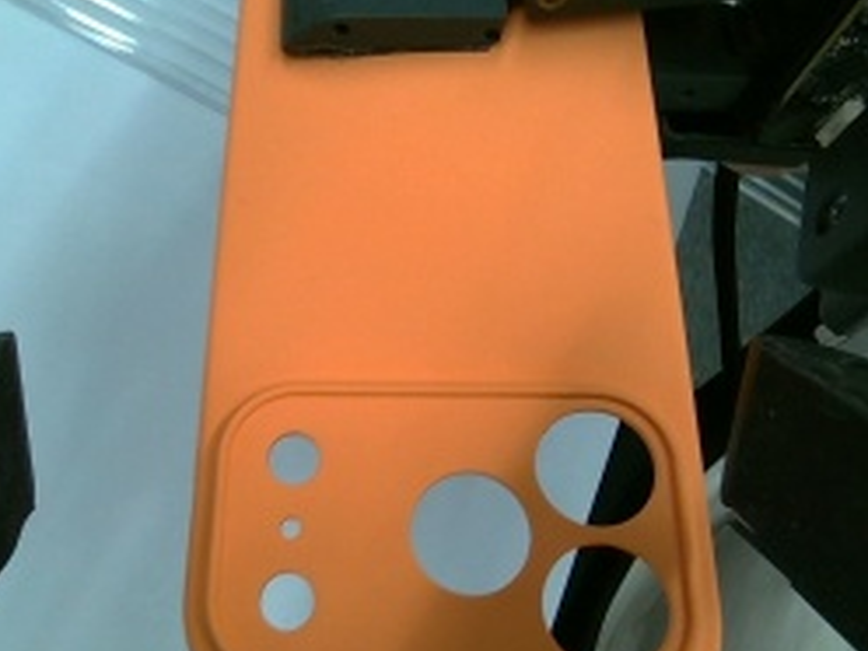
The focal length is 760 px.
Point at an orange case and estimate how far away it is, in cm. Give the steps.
Pixel: (446, 309)
Opposite edges: (211, 323), (688, 366)
Span in the image = √((688 − 211)² + (366 − 323)²) = 479 px
True span ≈ 7.2 cm
Distance = focal length × true span / span in the image = 760 × 7.2 / 479 = 11.4 cm
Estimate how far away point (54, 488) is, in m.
0.226
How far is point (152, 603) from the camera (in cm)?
22.2
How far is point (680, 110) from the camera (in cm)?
15.4
